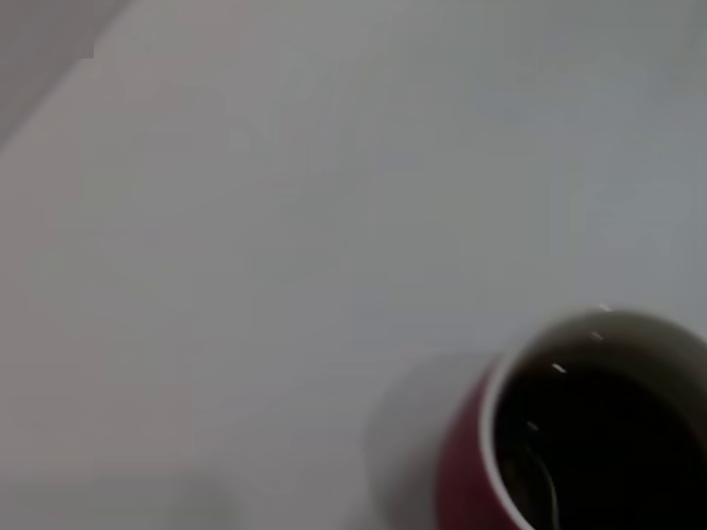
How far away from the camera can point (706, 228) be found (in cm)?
38.8

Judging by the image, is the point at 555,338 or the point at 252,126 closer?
the point at 555,338

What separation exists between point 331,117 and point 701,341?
202 mm

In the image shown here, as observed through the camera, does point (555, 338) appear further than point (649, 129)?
No

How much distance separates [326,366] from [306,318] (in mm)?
22

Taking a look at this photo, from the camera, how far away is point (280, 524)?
0.329m

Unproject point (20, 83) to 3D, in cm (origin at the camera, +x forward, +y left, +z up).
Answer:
(40.1, 14.1, 7.7)

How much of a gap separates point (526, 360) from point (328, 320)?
0.099 m

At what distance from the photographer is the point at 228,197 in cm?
39.3

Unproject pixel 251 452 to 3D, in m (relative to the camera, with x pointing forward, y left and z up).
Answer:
(0.341, 0.037, -0.067)

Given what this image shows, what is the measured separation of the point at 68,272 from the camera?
1.232 ft

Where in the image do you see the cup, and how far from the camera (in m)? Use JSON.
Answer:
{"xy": [604, 461], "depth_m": 0.309}

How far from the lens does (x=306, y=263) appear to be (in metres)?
0.378

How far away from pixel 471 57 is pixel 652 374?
0.635 feet

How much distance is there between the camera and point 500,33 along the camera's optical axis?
1.440ft

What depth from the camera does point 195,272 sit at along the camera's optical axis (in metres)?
0.376

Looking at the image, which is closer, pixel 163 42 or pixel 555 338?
pixel 555 338

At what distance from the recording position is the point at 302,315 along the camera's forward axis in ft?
1.203
